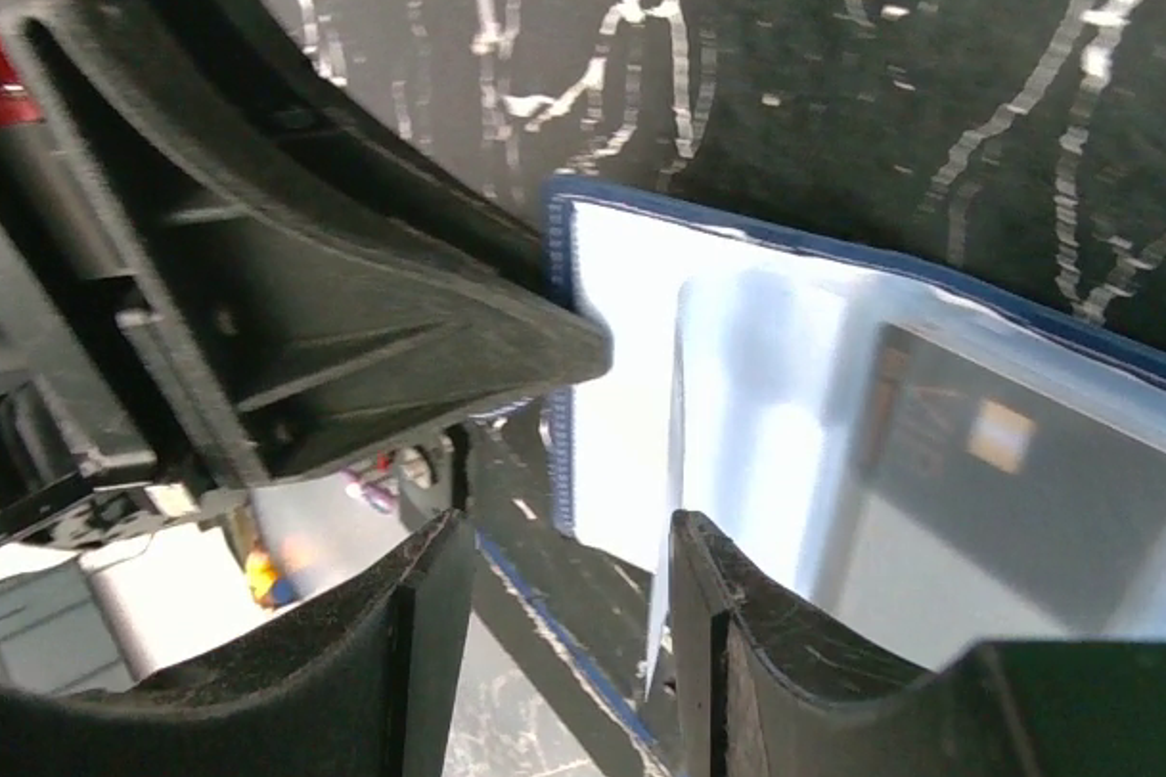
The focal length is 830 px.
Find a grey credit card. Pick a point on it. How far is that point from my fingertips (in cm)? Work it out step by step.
Where the fingertips would meet: at (564, 526), depth ≈ 14.9 cm
Grey credit card: at (1021, 477), depth ≈ 13.4 cm
Ahead = object depth − fingertip depth = 13.4 − 14.9 = -1.5 cm
Right of the fingertips ≈ 7.5 cm
Down from the fingertips ≈ -0.9 cm
Total distance = √(ahead² + right² + down²) = √((-1.5)² + 7.5² + (-0.9)²) = 7.7 cm
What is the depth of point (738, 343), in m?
0.169
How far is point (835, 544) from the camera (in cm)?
17.3
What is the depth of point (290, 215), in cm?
13.8
